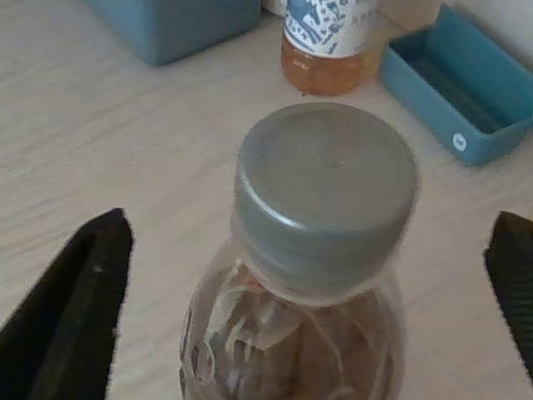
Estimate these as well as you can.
Tell me the width of the small blue tray in the real world.
1) 1 in
2) 3 in
-> 2
